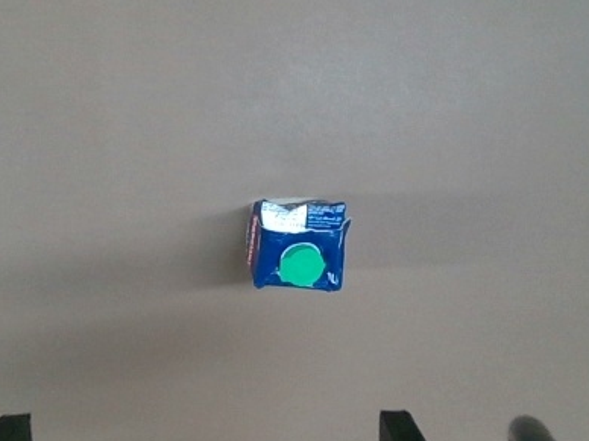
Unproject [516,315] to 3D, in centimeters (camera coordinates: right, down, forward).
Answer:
(24.6, 10.6, 67.6)

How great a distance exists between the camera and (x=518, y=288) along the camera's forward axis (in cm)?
67.2

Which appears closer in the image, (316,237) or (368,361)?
(316,237)

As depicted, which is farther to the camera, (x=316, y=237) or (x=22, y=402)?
(x=22, y=402)

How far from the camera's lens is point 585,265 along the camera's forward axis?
0.674 metres

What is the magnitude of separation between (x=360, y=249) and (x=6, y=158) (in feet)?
1.317

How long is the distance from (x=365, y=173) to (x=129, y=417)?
382 mm

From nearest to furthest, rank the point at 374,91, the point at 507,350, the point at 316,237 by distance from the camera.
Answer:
the point at 316,237 → the point at 374,91 → the point at 507,350

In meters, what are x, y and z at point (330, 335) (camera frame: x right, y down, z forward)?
(0.039, 0.129, 0.664)

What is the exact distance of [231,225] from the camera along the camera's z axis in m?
0.643

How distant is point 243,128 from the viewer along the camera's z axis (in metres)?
0.633

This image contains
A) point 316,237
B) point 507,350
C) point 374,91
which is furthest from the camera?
point 507,350

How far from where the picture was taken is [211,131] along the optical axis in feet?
2.069

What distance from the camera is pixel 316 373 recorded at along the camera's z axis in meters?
0.668

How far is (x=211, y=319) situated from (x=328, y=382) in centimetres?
15.0

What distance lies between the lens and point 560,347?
68.3 centimetres

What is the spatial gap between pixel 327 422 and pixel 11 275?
39.2 centimetres

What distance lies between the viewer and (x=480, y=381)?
0.681m

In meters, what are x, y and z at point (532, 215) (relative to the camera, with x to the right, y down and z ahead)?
(0.258, -0.005, 0.664)

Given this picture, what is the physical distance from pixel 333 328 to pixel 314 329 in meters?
0.020

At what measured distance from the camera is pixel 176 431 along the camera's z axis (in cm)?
66.5

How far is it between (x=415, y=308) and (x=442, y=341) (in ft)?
0.162
